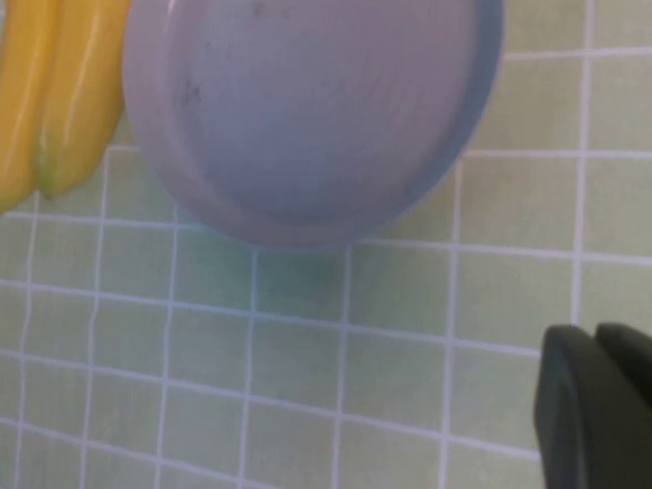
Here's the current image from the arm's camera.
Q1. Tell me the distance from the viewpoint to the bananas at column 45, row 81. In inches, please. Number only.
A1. 13.8

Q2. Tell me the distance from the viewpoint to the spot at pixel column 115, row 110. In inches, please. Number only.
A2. 14.2

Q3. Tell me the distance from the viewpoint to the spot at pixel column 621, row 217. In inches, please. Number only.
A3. 10.7

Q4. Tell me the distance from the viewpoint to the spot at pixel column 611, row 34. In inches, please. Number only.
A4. 10.8

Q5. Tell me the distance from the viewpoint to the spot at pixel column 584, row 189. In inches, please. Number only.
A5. 10.9

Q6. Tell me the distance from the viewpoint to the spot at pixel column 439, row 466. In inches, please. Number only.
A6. 11.7

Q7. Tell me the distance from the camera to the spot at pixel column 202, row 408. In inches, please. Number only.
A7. 13.8

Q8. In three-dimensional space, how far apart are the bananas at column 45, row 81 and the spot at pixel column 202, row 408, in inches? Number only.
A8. 7.3

